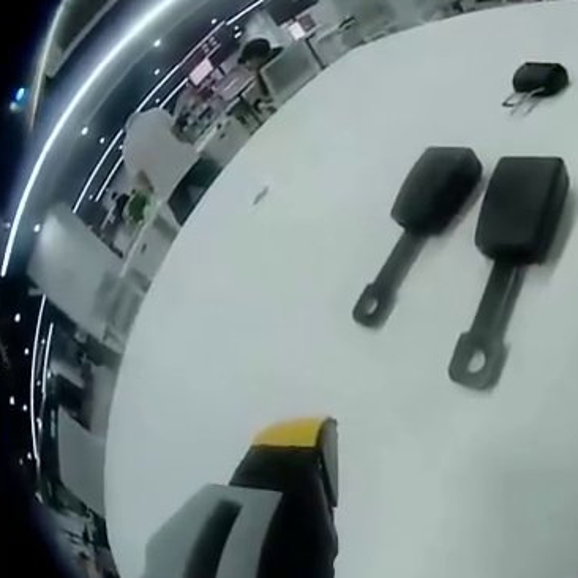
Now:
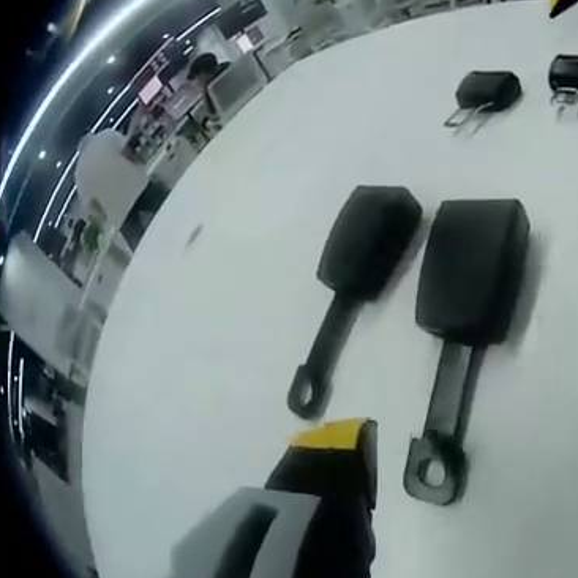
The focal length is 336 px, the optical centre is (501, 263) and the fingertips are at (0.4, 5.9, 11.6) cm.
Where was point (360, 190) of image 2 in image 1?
[431, 150]
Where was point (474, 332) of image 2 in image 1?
[520, 254]
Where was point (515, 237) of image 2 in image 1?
[557, 187]
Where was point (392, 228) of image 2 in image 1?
[457, 179]
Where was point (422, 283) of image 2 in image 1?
[481, 216]
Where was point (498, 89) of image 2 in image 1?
[548, 77]
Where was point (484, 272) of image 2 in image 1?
[531, 209]
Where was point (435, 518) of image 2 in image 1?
[471, 400]
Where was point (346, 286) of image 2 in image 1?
[417, 222]
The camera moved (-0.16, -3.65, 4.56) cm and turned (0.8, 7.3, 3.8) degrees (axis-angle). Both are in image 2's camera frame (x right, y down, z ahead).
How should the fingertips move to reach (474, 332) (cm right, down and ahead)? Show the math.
Same point in image 1: (520, 254)
Lens distortion: small
With the camera's turn undone = (520, 254) rotated by (-0.8, -7.3, -3.8) degrees = (477, 259)
Disparity in y = 259 - 332 = -73 px
Pixels from centre = 259 - 263 = -4 px
Depth = (focal length × move down - pixels from centre × move ahead) / disparity = (336 × (-3.65) - (-4) × 4.56) / (-73) = (-1226.4 - (-18.24)) / (-73) = -1208.16 / (-73) = 16.6 cm
Right of the camera = (x - centre x) × depth / focal length = (474 - 501) × 16.6 / 336 = -1.3 cm
Down from the camera = (y - centre y) × depth / focal length = (332 - 263) × 16.6 / 336 = 3.4 cm
From the fingertips = (right, down, depth) - fingertips = (-1.3, 3.4, 16.6) - (0.4, 5.9, 11.6) = (-1.7, -2.5, 5.0) cm
Between the fingers? no
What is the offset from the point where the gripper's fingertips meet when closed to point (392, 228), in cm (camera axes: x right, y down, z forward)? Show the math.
Same point in image 1: (457, 179)
Lens distortion: small
With the camera's turn undone = (457, 179) rotated by (-0.8, -7.3, -3.8) degrees = (407, 186)
Disparity in y = 186 - 228 = -42 px
Pixels from centre = 186 - 263 = -77 px
Depth = (focal length × move down - pixels from centre × move ahead) / disparity = (336 × (-3.65) - (-77) × 4.56) / (-42) = (-1226.4 - (-351.12)) / (-42) = -875.28 / (-42) = 20.8 cm
Right of the camera ≈ -7.1 cm
Down from the camera ≈ -2.3 cm
From the fingertips = (right, down, depth) - fingertips = (-7.1, -2.3, 20.8) - (0.4, 5.9, 11.6) = (-7.5, -8.2, 9.2) cm
Between the fingers? no
